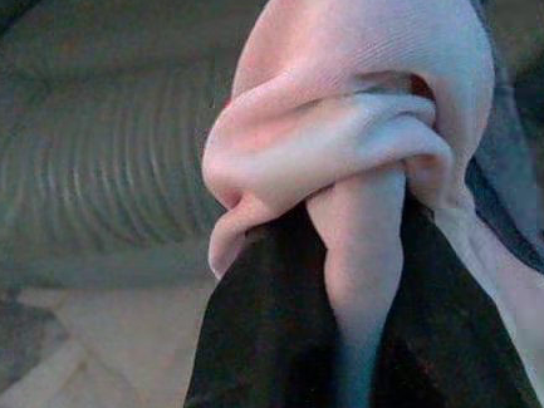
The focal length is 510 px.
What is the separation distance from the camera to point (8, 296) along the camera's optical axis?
928 millimetres

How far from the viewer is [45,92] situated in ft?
2.06

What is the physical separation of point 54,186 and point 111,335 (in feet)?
1.28

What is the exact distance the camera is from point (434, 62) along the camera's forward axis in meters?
0.06

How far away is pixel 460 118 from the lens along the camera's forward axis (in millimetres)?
68

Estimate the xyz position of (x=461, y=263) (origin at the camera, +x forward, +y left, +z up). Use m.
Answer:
(0.064, -0.024, -0.008)

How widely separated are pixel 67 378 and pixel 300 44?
0.88m

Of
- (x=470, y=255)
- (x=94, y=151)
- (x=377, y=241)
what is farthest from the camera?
(x=94, y=151)

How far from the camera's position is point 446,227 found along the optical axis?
7.6 centimetres

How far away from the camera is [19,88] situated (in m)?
0.64

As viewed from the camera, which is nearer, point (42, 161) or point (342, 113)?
point (342, 113)

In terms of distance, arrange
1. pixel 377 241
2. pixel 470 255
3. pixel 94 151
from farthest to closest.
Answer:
pixel 94 151, pixel 470 255, pixel 377 241

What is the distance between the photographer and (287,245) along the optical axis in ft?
0.21

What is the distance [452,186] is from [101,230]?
52.2cm

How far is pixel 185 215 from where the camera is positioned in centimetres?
53.3

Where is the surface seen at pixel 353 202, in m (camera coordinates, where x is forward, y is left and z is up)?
(0.060, -0.010, 0.000)

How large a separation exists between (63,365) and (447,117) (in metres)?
0.90

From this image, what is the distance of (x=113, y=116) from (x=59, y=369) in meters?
0.49

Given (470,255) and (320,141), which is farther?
(470,255)

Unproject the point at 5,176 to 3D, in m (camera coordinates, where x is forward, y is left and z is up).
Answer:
(0.555, 0.286, 0.031)

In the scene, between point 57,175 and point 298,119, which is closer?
point 298,119

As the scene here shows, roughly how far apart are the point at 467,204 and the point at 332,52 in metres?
0.04

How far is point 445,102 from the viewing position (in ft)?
0.22
